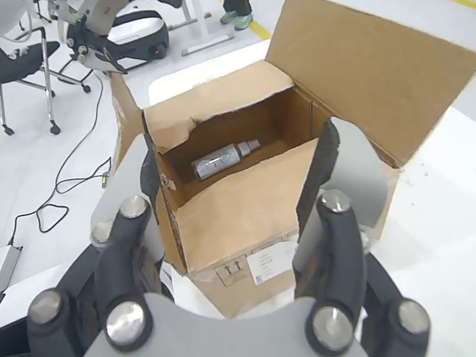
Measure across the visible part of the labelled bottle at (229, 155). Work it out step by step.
Actual size ≈ 13.7 cm
Edges: (195, 172), (258, 141)
Size in the image = √((258 - 195)² + (172 - 141)²) = 70 px
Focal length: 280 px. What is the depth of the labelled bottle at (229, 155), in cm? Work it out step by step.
Depth = focal length · actual size / size in the image = 280 · 13.7 / 70 = 54.8 cm
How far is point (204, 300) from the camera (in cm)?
37.8
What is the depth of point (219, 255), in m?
0.257
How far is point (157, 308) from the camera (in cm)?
6.1
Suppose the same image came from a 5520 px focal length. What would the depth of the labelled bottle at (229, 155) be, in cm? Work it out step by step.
Depth = focal length · actual size / size in the image = 5520 · 13.7 / 70 = 1080.3 cm
